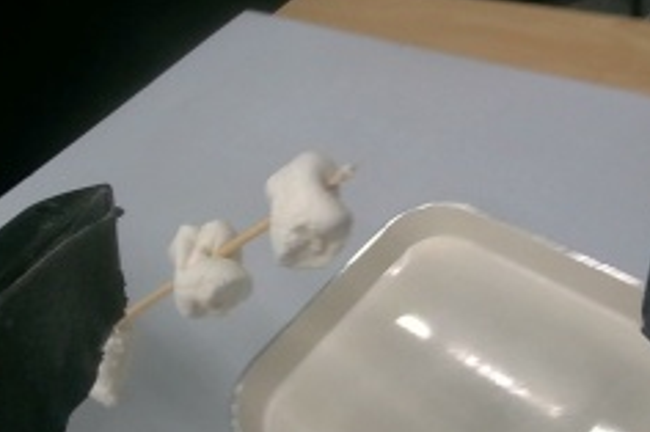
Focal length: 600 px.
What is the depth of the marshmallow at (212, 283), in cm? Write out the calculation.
Physical span: about 2.3 cm
Opposite edges: (205, 227), (216, 315)
Span in the image = sqrt((216 - 205)^2 + (315 - 227)^2) = 89 px
Depth = focal length * physical span / span in the image = 600 * 2.3 / 89 = 15.5 cm
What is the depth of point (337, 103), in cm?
42.6
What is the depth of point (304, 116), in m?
0.426
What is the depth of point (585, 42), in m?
0.417
